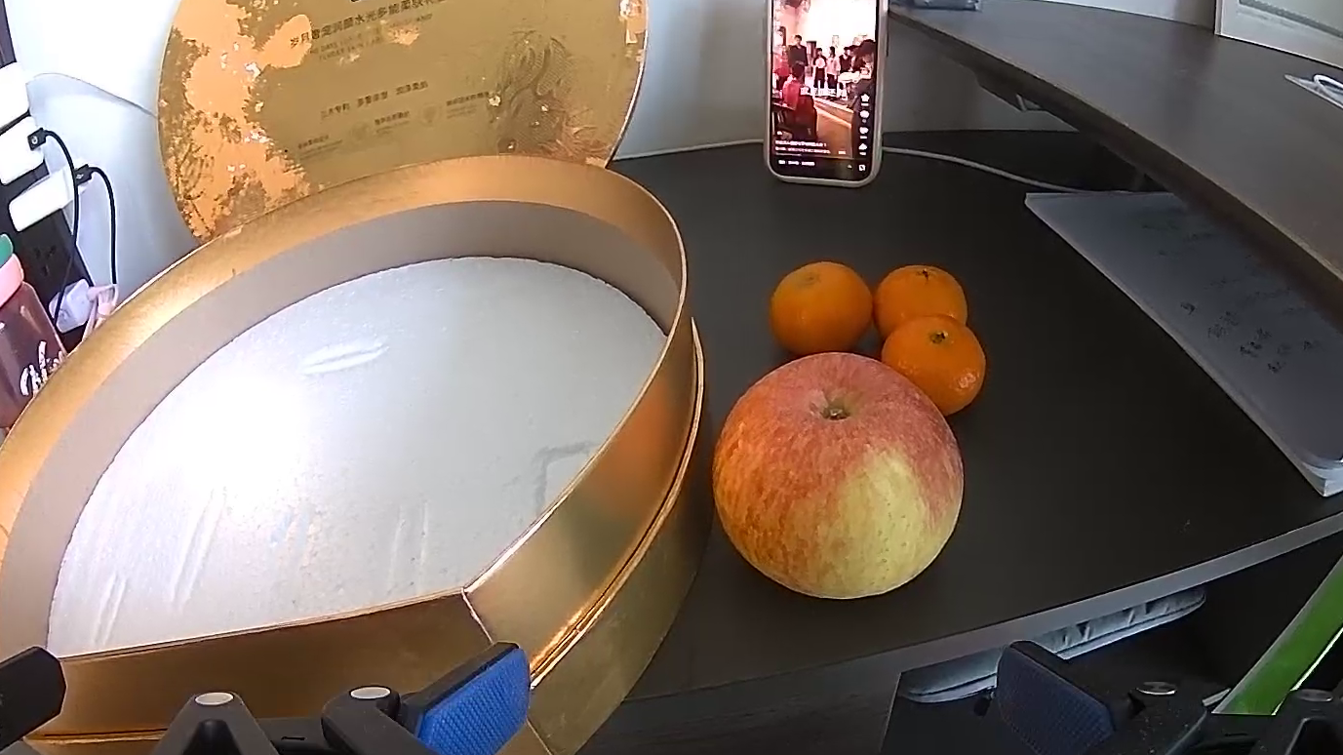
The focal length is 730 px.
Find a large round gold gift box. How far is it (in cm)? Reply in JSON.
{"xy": [459, 169], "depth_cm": 36.6}
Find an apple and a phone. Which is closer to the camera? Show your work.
Apple: at (834, 463), depth: about 20.8 cm
Phone: at (822, 10), depth: about 41.9 cm
Comparison: 20.8 < 41.9
Answer: apple
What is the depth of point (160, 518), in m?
0.26
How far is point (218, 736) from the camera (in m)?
0.07
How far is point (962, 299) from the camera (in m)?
0.33
